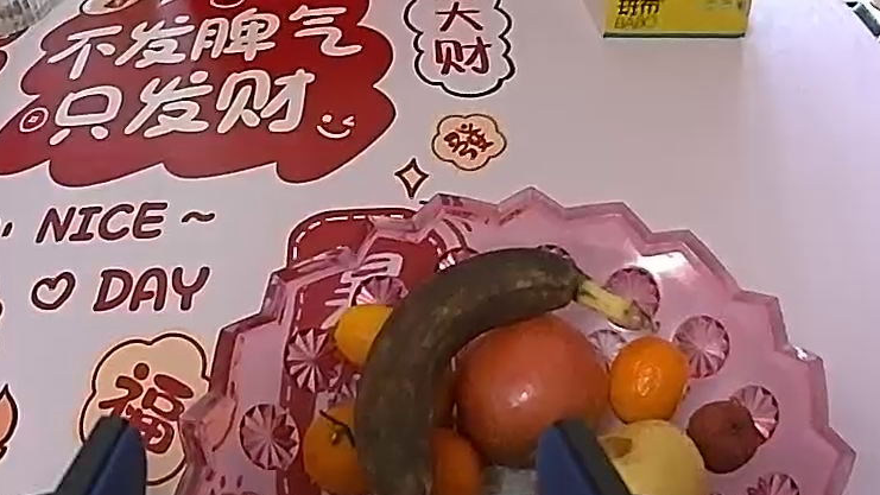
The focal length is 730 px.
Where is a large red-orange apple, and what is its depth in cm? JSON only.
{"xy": [526, 384], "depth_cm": 29.0}
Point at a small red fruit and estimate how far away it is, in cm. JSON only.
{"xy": [728, 436], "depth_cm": 26.0}
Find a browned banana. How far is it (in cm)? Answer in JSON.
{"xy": [435, 359], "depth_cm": 27.9}
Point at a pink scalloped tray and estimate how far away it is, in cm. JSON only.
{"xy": [787, 370], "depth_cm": 27.0}
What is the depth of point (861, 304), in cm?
35.4
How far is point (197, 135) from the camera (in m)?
0.511
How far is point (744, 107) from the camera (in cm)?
47.7
